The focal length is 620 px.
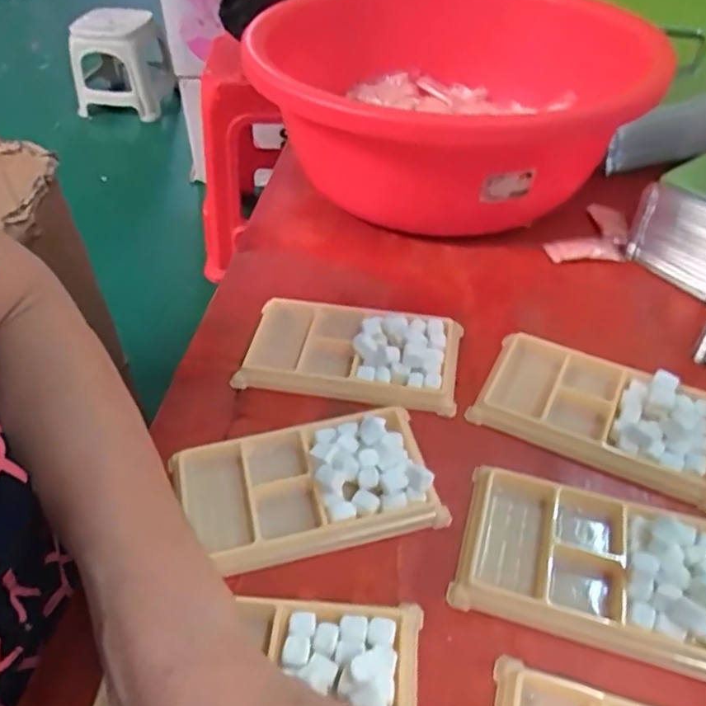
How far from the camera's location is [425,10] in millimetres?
564

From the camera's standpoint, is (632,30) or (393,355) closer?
(393,355)

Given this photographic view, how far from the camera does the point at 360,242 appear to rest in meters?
0.501

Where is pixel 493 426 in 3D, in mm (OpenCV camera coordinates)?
(82, 43, 361)

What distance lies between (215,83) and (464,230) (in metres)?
0.996

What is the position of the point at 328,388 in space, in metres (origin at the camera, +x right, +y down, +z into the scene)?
(-0.015, 0.022, 0.379)

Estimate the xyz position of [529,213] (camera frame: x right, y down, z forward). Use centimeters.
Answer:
(13.1, -10.4, 46.1)

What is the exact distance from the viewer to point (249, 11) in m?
1.260

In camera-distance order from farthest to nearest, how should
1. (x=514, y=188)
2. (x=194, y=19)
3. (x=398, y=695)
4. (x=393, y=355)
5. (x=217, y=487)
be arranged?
(x=194, y=19)
(x=514, y=188)
(x=393, y=355)
(x=217, y=487)
(x=398, y=695)

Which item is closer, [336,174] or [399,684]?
[399,684]

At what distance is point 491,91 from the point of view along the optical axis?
619mm

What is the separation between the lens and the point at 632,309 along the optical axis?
1.419ft

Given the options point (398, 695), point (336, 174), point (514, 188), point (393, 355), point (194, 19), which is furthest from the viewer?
point (194, 19)

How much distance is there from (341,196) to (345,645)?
0.339 m

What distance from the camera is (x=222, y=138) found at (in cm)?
132.6

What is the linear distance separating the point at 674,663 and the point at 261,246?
1.248 feet

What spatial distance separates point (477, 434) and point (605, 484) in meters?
0.074

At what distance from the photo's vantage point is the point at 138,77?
2.145 m

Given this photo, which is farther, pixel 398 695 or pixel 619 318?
pixel 619 318

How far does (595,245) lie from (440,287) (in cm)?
11.8

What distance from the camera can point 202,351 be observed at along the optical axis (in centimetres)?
41.4

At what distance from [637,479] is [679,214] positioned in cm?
19.1

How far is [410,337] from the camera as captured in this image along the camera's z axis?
0.393 metres
